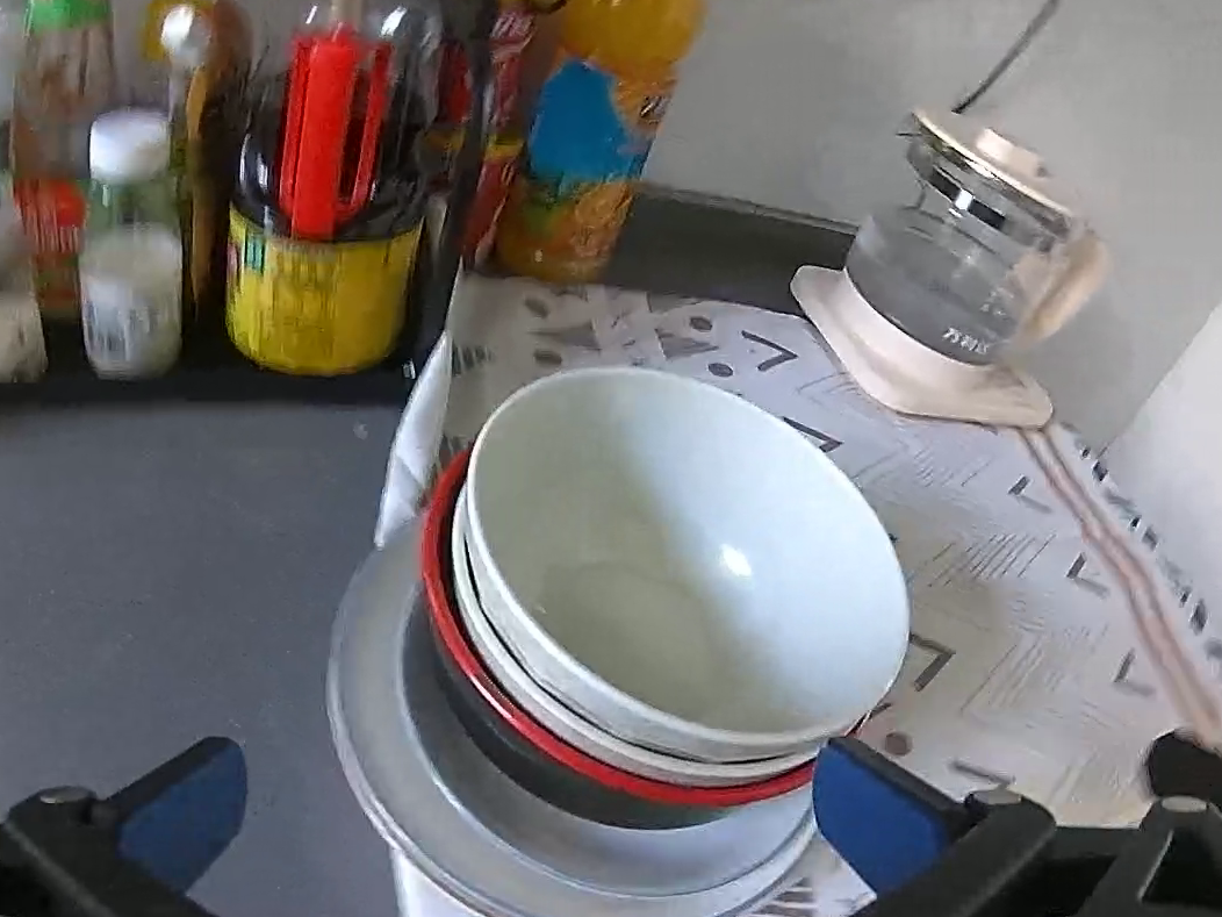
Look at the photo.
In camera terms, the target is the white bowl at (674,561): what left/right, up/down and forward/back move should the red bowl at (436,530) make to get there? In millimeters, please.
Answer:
right: 87 millimetres, down: 12 millimetres, forward: 65 millimetres
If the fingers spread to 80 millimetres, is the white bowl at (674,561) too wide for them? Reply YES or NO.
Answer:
YES
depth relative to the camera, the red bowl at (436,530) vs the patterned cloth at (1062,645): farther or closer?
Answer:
closer
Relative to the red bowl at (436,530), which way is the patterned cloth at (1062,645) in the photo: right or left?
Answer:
right
